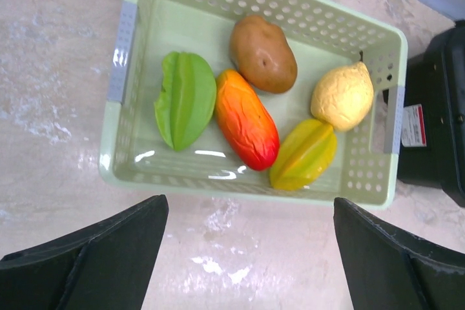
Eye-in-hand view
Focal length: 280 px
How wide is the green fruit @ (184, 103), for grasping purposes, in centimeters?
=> approx. 5.3cm
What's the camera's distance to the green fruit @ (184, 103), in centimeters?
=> approx. 26.4cm
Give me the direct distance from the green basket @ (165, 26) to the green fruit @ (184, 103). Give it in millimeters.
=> approx. 103mm
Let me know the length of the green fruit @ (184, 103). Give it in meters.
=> approx. 0.096m
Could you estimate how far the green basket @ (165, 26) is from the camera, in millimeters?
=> approx. 301mm
